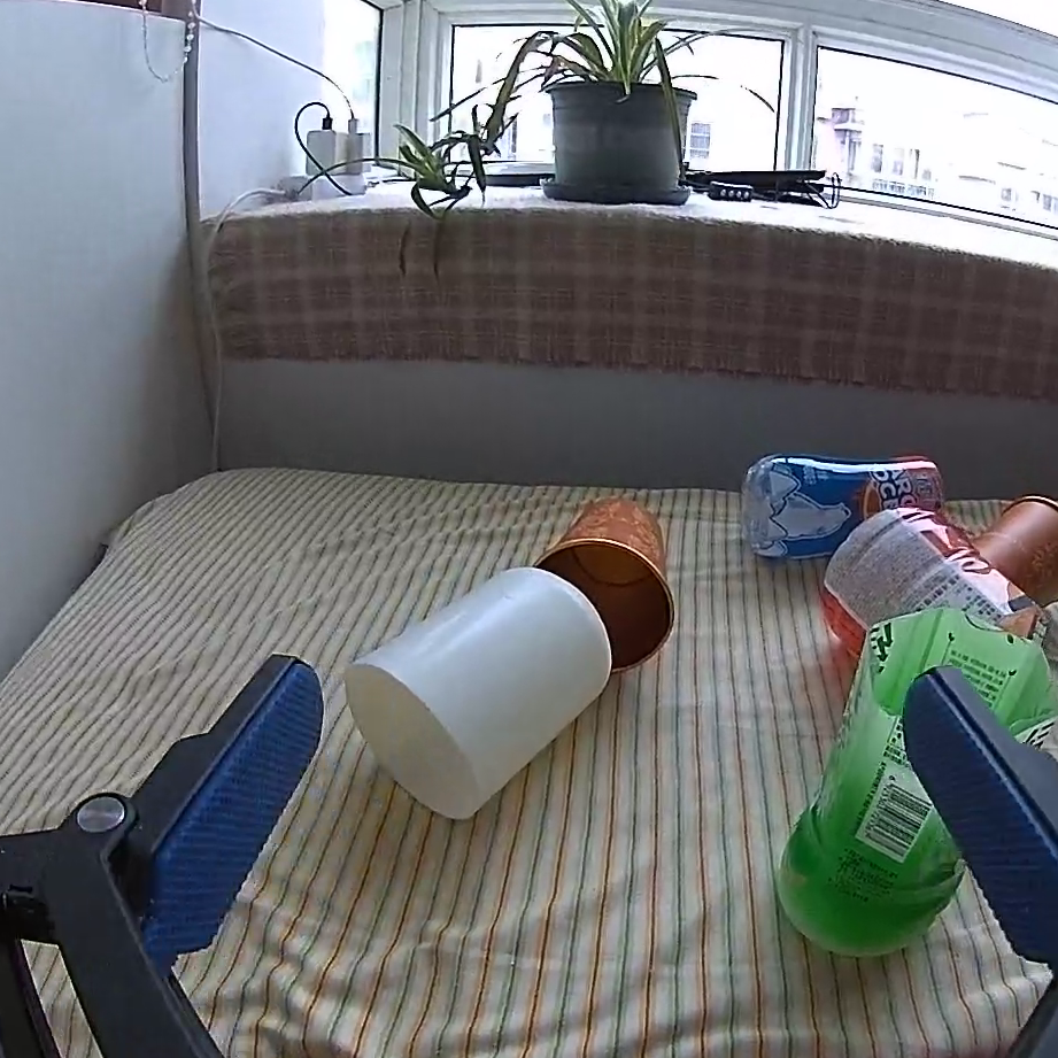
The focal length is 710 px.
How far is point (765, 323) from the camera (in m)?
0.563
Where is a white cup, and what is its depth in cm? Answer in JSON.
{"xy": [460, 702], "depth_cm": 23.0}
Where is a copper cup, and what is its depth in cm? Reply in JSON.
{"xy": [1034, 541], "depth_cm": 34.8}
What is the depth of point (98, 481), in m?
0.444
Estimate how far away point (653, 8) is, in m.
1.059
